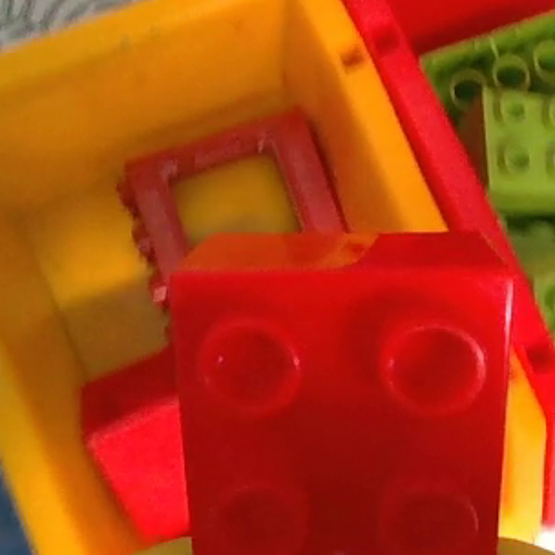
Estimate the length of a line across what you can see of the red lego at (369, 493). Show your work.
True size ≈ 3.0 cm
Edges: (188, 493), (497, 493)
Apparent size = 497 - 188 = 309 px
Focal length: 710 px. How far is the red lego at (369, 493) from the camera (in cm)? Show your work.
Distance from the camera = focal length · true size / apparent size = 710 · 3.0 / 309 = 6.9 cm
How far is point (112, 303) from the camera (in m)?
0.238
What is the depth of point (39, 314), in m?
0.209
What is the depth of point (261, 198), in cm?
24.4
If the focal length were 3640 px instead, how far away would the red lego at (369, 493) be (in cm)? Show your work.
Distance from the camera = focal length · true size / apparent size = 3640 · 3.0 / 309 = 35.3 cm
